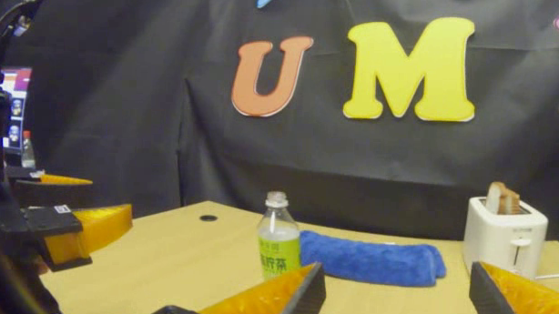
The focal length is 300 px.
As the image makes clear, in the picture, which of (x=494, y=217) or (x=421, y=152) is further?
(x=421, y=152)

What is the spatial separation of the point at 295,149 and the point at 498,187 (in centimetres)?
56.2

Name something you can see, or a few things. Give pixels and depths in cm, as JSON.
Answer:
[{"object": "bottle", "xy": [279, 239], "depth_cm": 38.8}]

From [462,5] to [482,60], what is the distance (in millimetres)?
206

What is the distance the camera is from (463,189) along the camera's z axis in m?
0.573

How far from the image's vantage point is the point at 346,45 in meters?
0.789

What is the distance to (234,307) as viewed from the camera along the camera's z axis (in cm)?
10.7

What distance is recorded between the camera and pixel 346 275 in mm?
517

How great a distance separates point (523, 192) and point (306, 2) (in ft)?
3.159

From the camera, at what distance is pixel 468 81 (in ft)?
1.844

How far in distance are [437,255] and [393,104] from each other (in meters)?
0.433

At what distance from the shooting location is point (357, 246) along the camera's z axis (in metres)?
0.627

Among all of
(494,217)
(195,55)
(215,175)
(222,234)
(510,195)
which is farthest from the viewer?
(195,55)

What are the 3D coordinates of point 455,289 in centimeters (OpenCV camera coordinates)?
(28.4, 28.4, 40.8)

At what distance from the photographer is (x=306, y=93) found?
85.5 centimetres

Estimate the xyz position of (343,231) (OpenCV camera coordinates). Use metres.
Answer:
(0.162, 0.231, 0.764)

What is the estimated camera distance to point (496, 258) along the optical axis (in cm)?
35.6

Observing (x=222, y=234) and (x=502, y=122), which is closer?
(x=502, y=122)
